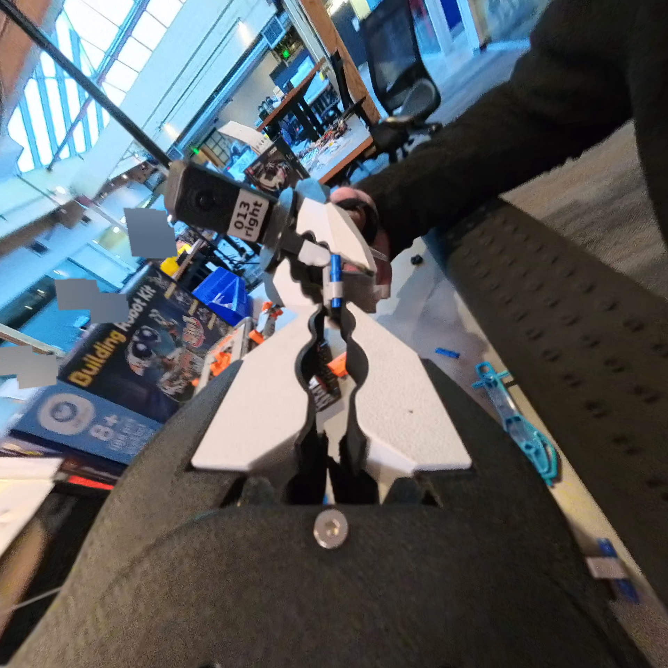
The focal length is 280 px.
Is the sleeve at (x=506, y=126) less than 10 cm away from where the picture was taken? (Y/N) N.
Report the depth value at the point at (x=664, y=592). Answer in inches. Approx. 4.9 in.
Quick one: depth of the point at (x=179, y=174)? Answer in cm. Approx. 20.1 cm.
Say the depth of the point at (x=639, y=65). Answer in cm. Approx. 19.2 cm.
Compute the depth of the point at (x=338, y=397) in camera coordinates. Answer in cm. Approx. 33.5 cm.
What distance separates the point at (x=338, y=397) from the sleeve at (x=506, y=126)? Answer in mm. Approx. 340 mm.
